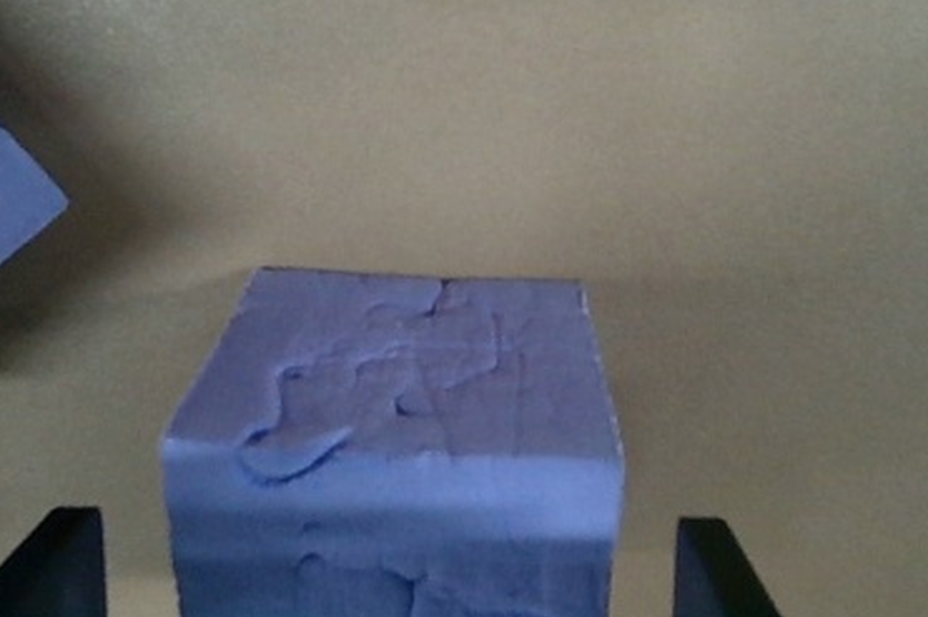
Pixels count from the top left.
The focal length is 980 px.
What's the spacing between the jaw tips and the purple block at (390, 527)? 3.8 centimetres
